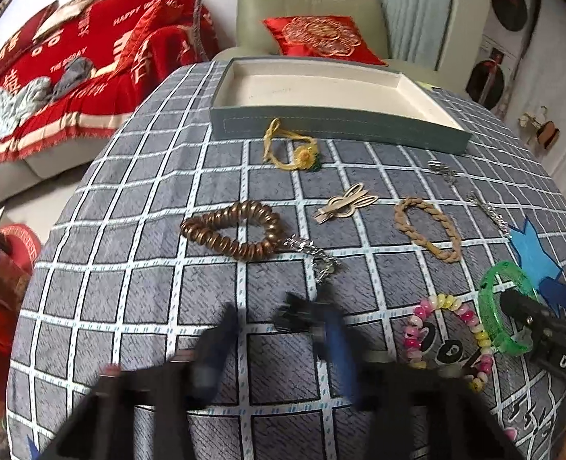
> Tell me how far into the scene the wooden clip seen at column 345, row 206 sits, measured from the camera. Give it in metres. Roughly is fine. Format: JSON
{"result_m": 0.17}
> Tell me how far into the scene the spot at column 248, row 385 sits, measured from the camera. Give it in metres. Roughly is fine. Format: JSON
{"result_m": 0.10}
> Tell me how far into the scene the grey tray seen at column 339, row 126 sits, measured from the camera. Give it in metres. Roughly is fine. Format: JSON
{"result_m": 0.21}
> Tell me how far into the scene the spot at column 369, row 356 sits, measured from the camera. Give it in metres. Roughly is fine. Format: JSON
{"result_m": 0.07}
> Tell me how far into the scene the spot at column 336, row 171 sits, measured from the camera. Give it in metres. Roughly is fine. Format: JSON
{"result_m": 0.20}
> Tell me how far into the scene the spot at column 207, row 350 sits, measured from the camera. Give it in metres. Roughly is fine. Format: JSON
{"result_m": 0.08}
